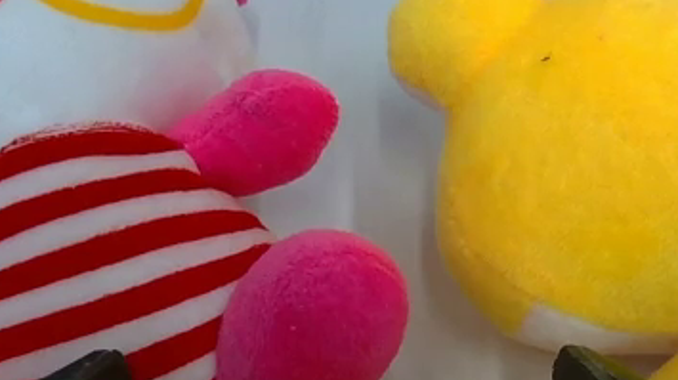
- If only the left half of the picture were blacked out, would the pink-eared toy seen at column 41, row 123 be mostly blacked out too?
- yes
- If the image were mistakenly rotated a full 360 degrees, which side of centre would the striped shirt seen at column 86, row 241 land on, right or left?
- left
- If the gripper moved sideways into the pink-eared toy, which side of the gripper, left or right, would trail behind the contact, as the camera sees it?
- right
